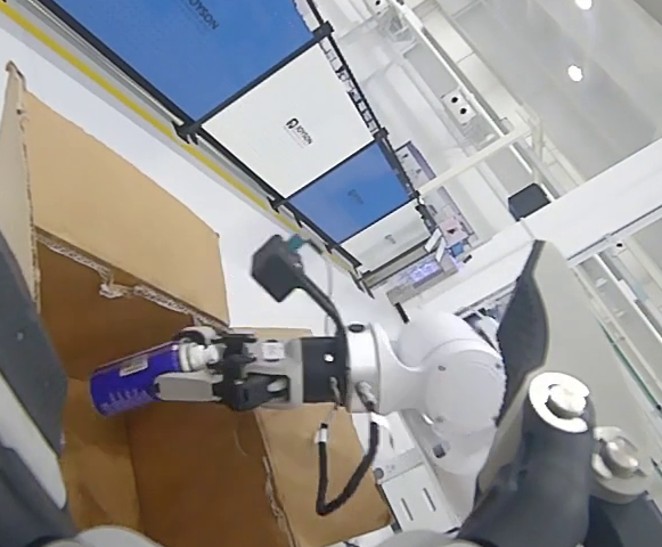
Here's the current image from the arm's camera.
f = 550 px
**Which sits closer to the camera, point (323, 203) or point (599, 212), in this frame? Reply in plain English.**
Point (323, 203).

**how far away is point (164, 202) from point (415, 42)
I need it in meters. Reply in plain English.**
They're about 9.10 m apart.

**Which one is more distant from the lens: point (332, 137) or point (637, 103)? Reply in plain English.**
Point (637, 103) is the farther one.

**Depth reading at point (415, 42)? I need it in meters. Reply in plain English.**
The camera is 8.73 m from point (415, 42).

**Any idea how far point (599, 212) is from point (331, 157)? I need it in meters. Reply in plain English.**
That's roughly 4.40 m.

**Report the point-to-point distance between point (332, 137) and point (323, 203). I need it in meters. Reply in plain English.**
That's roughly 0.92 m.

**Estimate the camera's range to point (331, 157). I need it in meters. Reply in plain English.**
Estimated at 4.45 m.

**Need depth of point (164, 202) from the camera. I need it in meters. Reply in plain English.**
It's 0.55 m away.

